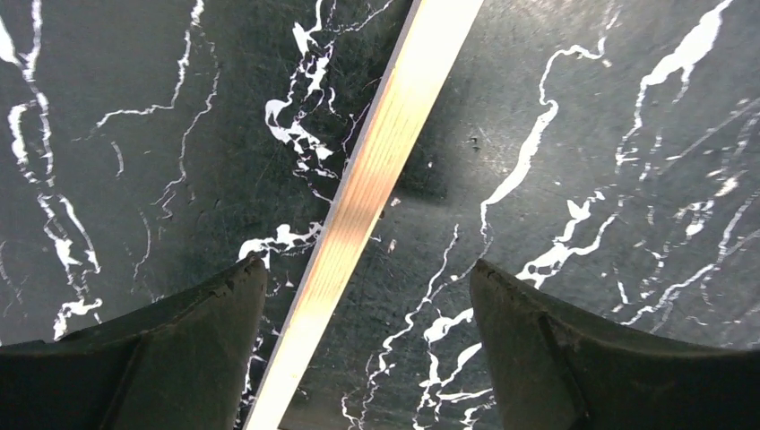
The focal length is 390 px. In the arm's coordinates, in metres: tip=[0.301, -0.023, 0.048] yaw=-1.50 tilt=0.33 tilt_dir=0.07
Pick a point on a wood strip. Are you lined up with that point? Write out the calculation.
Wood strip: at (439, 20)
Where the gripper would land: (367, 237)
Error right in the image ≈ 0.023 m
Error up in the image ≈ 0.084 m
Image right, in the arm's axes = (cos(yaw), sin(yaw)) = (cos(-1.50), sin(-1.50)) = (0.071, -0.997)
Image up, in the arm's axes = (-sin(yaw), cos(yaw)) = (0.997, 0.071)
Move = error right · image right + error up · image up = 0.023 · (0.071, -0.997) + 0.084 · (0.997, 0.071) = (0.085, -0.017) m
Goal = tip + move = (0.301, -0.023) + (0.085, -0.017) = (0.386, -0.040) m
Distance to move = √(0.085² + (-0.017)²) = 0.087 m
Lined up (within 0.02 m)? 0.087 ≥ 0.02, so no
